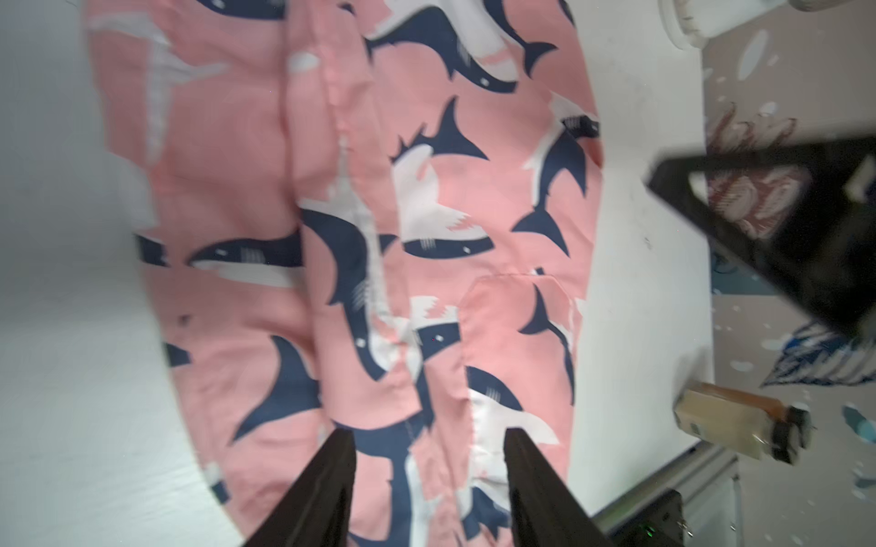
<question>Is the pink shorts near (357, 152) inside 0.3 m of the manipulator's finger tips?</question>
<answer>yes</answer>
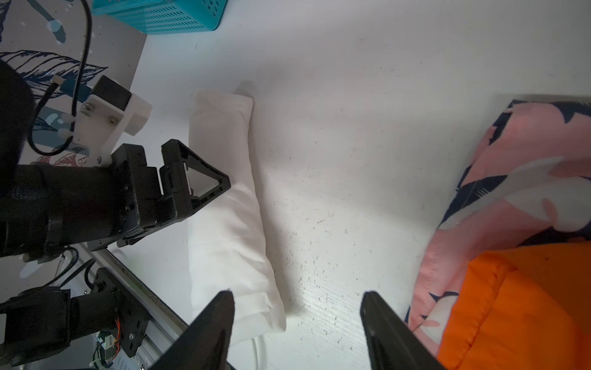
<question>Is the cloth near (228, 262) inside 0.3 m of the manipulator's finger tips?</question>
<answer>yes</answer>
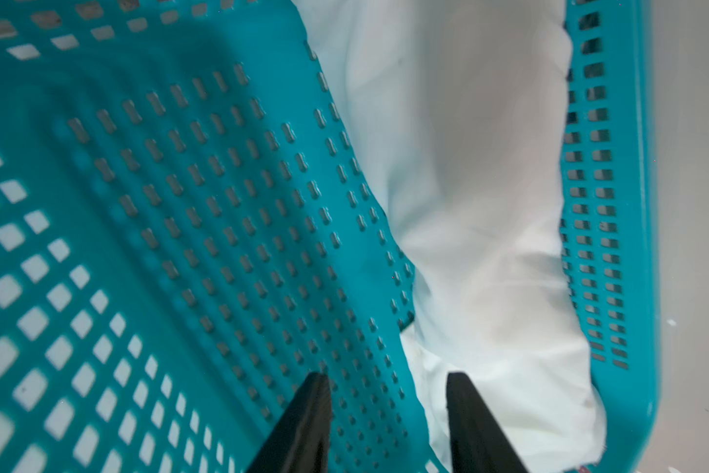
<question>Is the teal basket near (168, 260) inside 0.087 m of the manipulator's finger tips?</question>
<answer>no</answer>
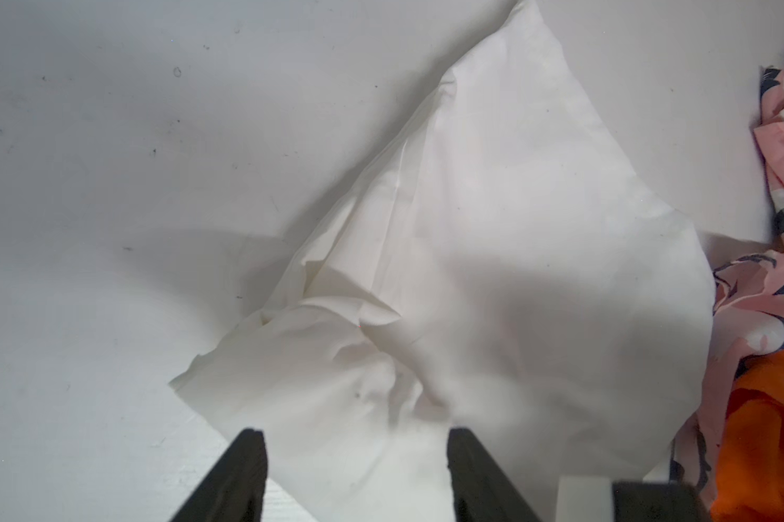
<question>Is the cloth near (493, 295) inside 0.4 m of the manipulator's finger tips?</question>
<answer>yes</answer>
